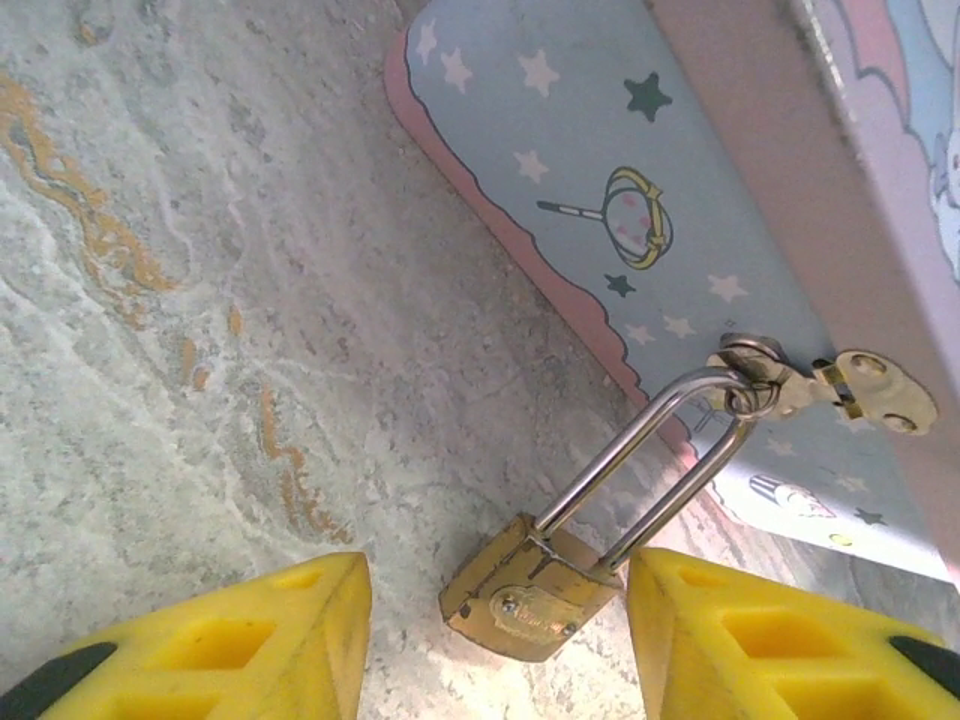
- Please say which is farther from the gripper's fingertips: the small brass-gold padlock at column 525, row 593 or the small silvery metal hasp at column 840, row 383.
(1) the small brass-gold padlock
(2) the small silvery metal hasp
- 2
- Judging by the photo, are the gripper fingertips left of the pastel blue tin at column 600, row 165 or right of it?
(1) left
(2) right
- 1
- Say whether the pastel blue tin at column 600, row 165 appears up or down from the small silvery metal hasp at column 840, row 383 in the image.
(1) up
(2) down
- 1
